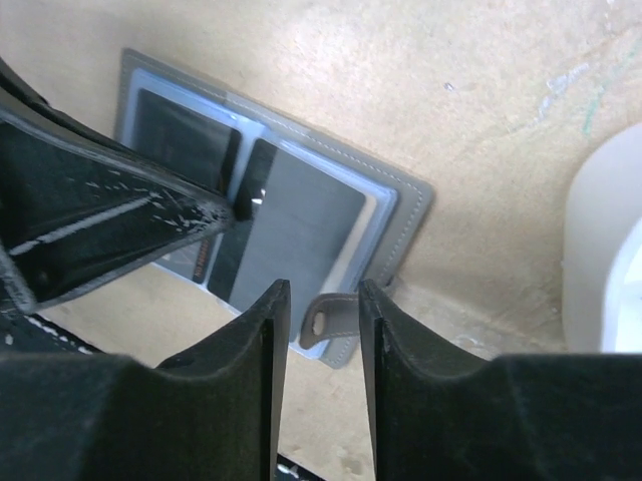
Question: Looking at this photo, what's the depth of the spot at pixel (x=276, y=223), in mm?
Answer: 180 mm

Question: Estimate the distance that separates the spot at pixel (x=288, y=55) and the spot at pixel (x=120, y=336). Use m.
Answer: 0.21 m

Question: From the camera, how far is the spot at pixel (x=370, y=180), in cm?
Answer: 17 cm

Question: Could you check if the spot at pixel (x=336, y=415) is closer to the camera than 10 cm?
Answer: nope

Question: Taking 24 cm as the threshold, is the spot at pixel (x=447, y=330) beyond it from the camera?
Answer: nope

